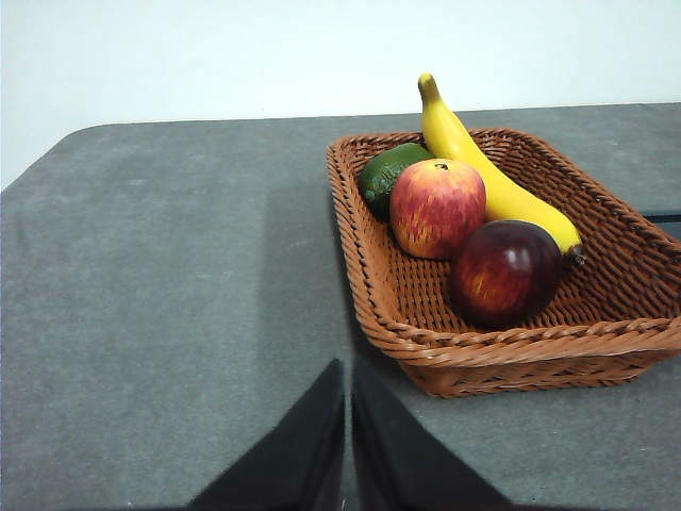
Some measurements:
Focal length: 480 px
I want to know how far the point at (5, 381) is from the dark maroon plum located at (505, 273). Measure in inches.
11 inches
Need to know if the red-orange apple-like fruit located at (436, 208) is further from the camera than the brown wicker basket located at (500, 345). Return a boolean.
true
In terms of distance from the camera, does the dark maroon plum located at (505, 273) exceed the green fruit located at (385, 174)? Return a boolean.
false
How far is the point at (5, 381) from where the picture was taken? Measure in inches.
11 inches
depth of the point at (313, 233)
Measure in inches.
17 inches
What's the distance from my viewpoint to the point at (44, 296)? Measure in inches.
14 inches
Could you estimate how far the point at (356, 127) is from the camera? Measure in inches.
27 inches
How far away from the viewer does the point at (262, 124) sit? Measure in inches.
27 inches
